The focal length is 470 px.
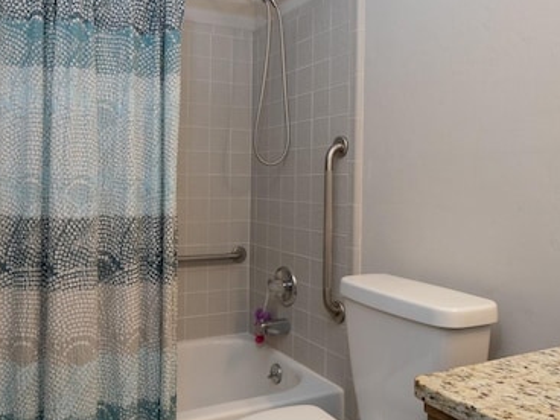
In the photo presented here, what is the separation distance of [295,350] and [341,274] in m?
0.46

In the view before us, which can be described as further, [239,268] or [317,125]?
[239,268]

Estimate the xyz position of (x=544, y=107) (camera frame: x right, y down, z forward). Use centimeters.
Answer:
(61, -24, 119)

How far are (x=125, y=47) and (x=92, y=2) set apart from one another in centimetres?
15

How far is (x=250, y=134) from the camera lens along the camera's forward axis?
7.78 ft

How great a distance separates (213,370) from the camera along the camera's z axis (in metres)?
2.22

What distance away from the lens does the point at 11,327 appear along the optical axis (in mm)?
1214

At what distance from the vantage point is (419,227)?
58.8 inches

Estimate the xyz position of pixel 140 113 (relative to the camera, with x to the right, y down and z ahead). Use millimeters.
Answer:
(-418, -290, 1359)

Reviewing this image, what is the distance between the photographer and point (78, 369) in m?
1.27

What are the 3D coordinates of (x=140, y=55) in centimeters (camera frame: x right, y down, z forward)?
(-42, -46, 135)

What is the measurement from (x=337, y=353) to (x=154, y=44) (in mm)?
1264

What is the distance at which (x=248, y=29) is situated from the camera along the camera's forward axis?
2346 millimetres

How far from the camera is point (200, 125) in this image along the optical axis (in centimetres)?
223

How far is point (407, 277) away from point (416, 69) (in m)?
0.64

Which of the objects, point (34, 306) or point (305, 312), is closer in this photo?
point (34, 306)

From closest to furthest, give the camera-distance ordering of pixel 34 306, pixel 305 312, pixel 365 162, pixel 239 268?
pixel 34 306 → pixel 365 162 → pixel 305 312 → pixel 239 268

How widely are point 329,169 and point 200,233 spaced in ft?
2.65

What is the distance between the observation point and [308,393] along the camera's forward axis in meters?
1.78

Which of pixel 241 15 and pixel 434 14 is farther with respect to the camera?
pixel 241 15

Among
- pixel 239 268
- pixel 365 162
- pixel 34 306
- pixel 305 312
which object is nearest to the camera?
pixel 34 306

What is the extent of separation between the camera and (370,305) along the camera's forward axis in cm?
134

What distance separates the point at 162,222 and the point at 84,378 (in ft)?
1.58
